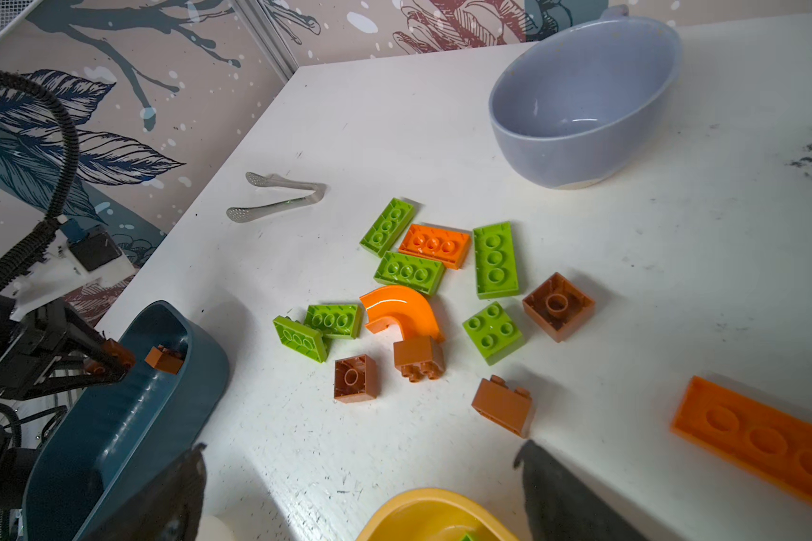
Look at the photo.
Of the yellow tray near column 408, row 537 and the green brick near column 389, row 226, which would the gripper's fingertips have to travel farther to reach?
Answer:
the green brick
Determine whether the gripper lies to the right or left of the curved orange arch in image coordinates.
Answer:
left
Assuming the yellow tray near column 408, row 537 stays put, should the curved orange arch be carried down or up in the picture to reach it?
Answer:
down
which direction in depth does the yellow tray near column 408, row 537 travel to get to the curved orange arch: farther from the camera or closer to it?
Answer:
farther
